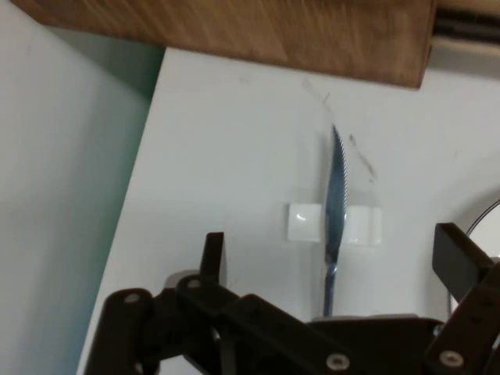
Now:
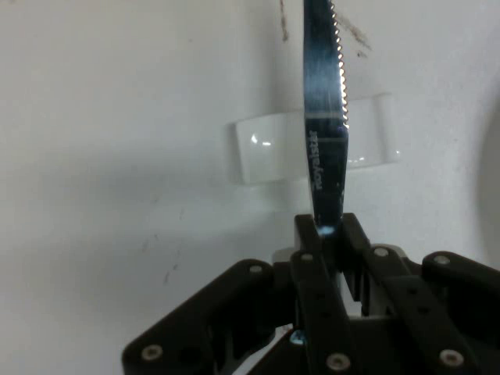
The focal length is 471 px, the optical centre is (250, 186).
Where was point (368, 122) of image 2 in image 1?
[364, 220]
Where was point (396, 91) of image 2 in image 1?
[388, 206]
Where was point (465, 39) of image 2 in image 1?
[435, 185]
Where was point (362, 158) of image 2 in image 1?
[356, 239]
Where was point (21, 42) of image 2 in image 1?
[184, 135]
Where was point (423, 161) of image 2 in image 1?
[396, 251]
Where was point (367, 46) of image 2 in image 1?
[376, 178]
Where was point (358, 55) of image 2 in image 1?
[370, 181]
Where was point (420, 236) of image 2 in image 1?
[386, 296]
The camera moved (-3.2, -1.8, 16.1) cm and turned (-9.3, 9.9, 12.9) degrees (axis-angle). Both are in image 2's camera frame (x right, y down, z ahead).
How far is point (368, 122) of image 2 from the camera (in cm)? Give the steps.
Match in image 1: (364, 220)
Lens distortion: small
Without the rotation = (364, 220) rotated by (9.3, -9.9, -12.9) degrees = (277, 127)
Shift in x = 277 − 368 = -91 px
Pixels from centre = 277 − 250 = 27 px
Depth = (focal length × move right − pixels from centre × move ahead) / shift = (471 × (-3.2) − 27 × 16.1) / (-91) = (-1507.2 − 434.7) / (-91) = -1941.9 / (-91) = 21.3 cm
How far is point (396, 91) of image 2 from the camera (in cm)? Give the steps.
Match in image 1: (388, 206)
Lens distortion: small
Without the rotation = (388, 206) rotated by (9.3, -9.9, -12.9) degrees = (297, 109)
Shift in x = 297 − 396 = -99 px
Pixels from centre = 297 − 250 = 47 px
Depth = (focal length × move right − pixels from centre × move ahead) / shift = (471 × (-3.2) − 47 × 16.1) / (-99) = (-1507.2 − 756.7) / (-99) = -2263.9 / (-99) = 22.9 cm
